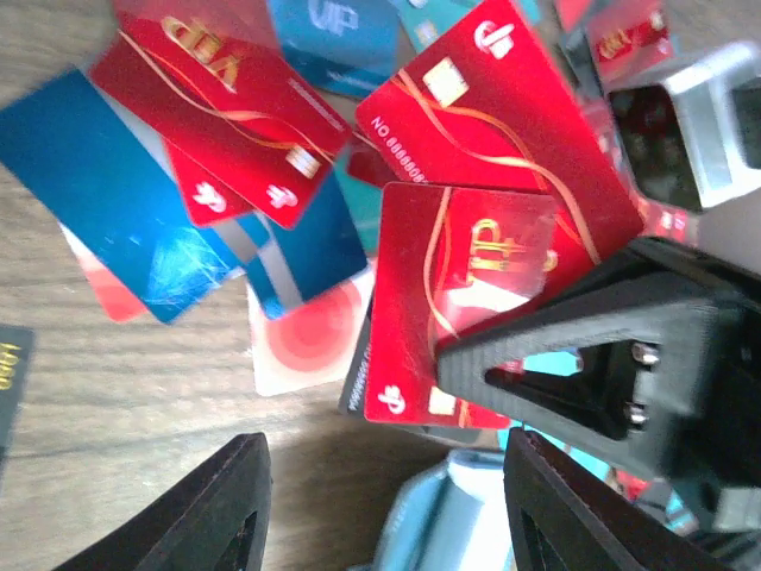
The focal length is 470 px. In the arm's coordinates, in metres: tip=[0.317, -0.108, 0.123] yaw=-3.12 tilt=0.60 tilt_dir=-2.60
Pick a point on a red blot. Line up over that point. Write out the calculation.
Red blot: pixel (308, 344)
Where the gripper would land: (244, 339)
Offset right in the image ≈ 0.028 m
Offset up in the image ≈ -0.007 m
Image right, in the arm's axes = (cos(yaw), sin(yaw)) = (cos(-3.12), sin(-3.12)) = (-1.000, -0.022)
Image up, in the arm's axes = (-sin(yaw), cos(yaw)) = (0.022, -1.000)
Move = offset right × image right + offset up × image up = 0.028 × (-1.000, -0.022) + (-0.007) × (0.022, -1.000) = (-0.028, 0.006) m
New position = tip + move = (0.317, -0.108) + (-0.028, 0.006) = (0.289, -0.102) m
Length of the move = √((-0.028)² + 0.006²) = 0.029 m
Lined up to begin with (within 0.02 m)? 0.029 ≥ 0.02, so no
